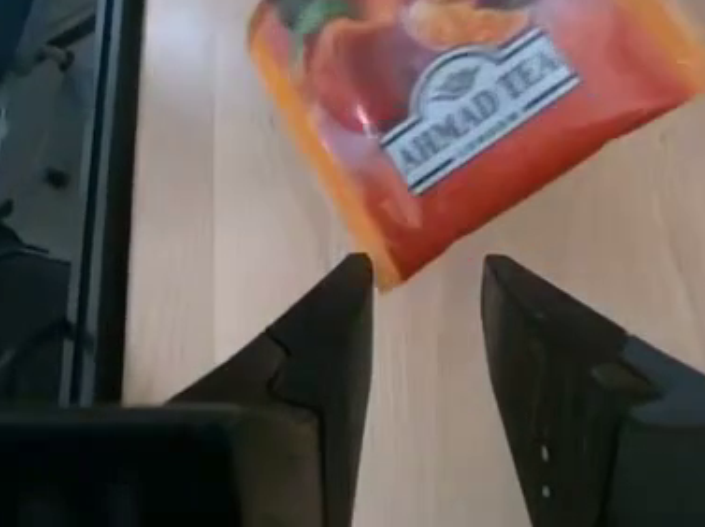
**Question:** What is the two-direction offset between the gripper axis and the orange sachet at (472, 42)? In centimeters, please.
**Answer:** Go 0.6 centimeters to the right and 4.3 centimeters up.

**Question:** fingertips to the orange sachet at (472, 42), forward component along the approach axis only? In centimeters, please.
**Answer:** 0.9 centimeters along the approach axis.

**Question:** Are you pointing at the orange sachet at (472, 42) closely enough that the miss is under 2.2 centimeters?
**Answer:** no

